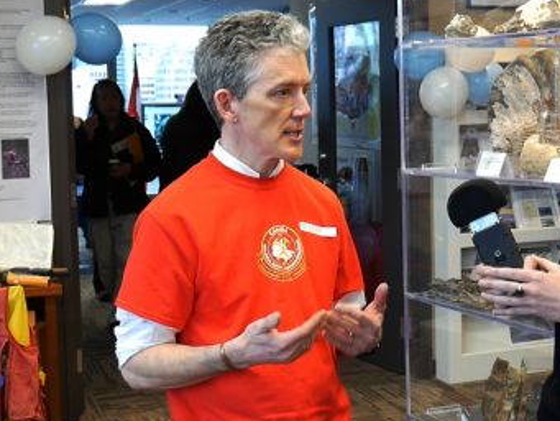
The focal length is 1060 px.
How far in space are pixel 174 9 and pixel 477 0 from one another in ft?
26.8

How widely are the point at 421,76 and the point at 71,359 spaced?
261 cm

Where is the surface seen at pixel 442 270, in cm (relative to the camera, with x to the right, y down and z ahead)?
(48, 18, 311)

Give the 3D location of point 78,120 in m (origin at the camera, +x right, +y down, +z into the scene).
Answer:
(-1.33, -0.59, 7.03)

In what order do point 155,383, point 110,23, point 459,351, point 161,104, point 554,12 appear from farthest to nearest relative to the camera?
point 161,104, point 110,23, point 459,351, point 554,12, point 155,383

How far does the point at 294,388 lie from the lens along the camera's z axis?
168cm

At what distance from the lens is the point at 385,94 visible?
223 inches

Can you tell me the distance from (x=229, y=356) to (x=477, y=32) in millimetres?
1633

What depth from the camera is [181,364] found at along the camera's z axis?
1.60 metres

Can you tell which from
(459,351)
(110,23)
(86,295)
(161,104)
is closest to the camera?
(459,351)

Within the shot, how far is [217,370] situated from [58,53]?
335 centimetres

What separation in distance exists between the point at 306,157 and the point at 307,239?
6.90m

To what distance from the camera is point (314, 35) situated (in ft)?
21.5

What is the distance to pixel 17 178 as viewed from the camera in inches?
192

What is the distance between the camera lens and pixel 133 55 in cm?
1279

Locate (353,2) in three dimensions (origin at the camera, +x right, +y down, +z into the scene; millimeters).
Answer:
(412, -1158, 5869)

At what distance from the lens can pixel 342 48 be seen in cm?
616

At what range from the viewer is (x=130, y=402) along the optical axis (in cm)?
535

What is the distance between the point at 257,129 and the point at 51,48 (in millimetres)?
3189

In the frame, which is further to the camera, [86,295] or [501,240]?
[86,295]

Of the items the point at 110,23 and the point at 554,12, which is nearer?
the point at 554,12

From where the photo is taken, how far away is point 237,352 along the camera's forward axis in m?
1.53
